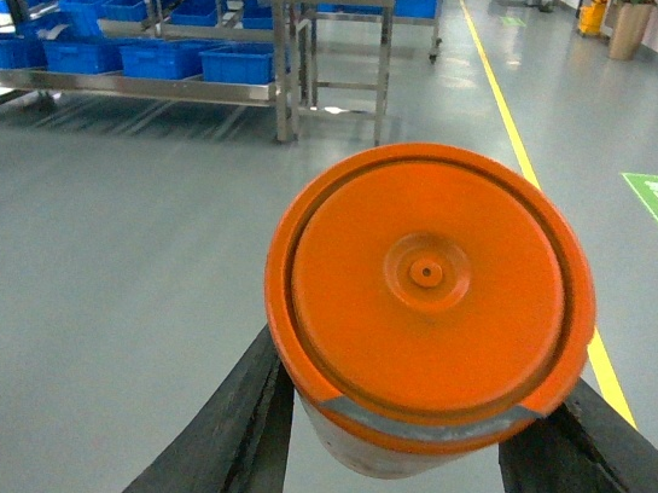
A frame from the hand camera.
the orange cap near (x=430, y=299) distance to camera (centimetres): 6.5
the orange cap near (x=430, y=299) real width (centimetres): 4.5
